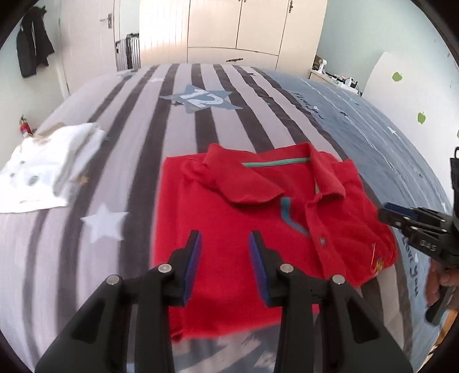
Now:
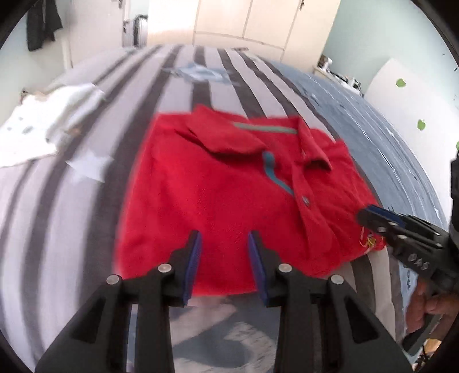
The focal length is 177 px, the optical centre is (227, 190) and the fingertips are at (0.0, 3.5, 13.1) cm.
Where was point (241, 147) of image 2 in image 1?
[259, 194]
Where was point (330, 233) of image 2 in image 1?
[343, 268]
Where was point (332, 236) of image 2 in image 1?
[346, 269]
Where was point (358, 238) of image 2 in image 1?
[368, 264]
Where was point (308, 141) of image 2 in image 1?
[322, 175]
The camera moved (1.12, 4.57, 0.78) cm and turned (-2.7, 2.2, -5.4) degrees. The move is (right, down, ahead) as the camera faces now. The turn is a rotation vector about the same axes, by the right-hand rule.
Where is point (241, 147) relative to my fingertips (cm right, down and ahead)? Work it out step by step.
Same point in image 1: (259, 194)
Lens distortion: small
Without the rotation = (259, 194) rotated by (2.7, -2.2, 5.4) degrees = (252, 188)
Shift in y = 188 - 147 = 41 px
Pixels from centre = 188 - 190 = -2 px
Depth = (focal length * move down - pixels from centre * move ahead) / shift = (177 * 4.57 - (-2) * 0.78) / 41 = (808.89 - (-1.56)) / 41 = 810.45 / 41 = 19.8 cm
Right of the camera ~ 1.6 cm
Down from the camera ~ -5.0 cm
From the fingertips = (right, down, depth) - fingertips = (1.6, -5.0, 19.8) - (0.0, 3.5, 13.1) = (1.6, -8.5, 6.7) cm
Between the fingers? no
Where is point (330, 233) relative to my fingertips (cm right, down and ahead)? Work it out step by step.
Same point in image 1: (343, 268)
Lens distortion: too large to triangulate
Depth ~ 14.4 cm
Right of the camera ~ 9.7 cm
Down from the camera ~ 4.1 cm
From the fingertips = (right, down, depth) - fingertips = (9.7, 4.1, 14.4) - (0.0, 3.5, 13.1) = (9.7, 0.6, 1.3) cm
Between the fingers? no
